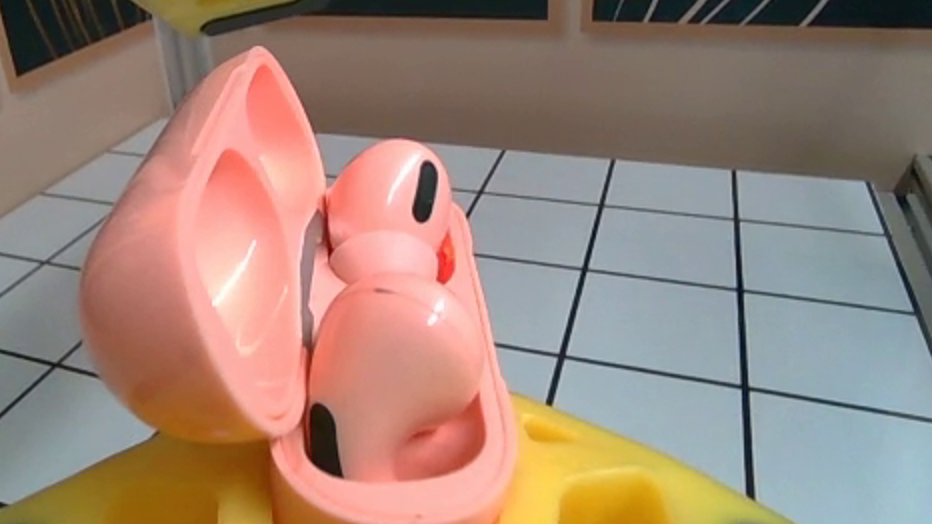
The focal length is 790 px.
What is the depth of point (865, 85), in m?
0.675
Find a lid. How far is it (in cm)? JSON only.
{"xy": [193, 301], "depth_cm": 5.7}
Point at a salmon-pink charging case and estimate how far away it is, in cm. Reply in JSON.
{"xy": [247, 279], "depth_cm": 6.9}
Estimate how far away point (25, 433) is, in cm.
44.8
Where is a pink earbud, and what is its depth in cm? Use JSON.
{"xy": [397, 359], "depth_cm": 6.6}
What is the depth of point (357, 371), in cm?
6.6
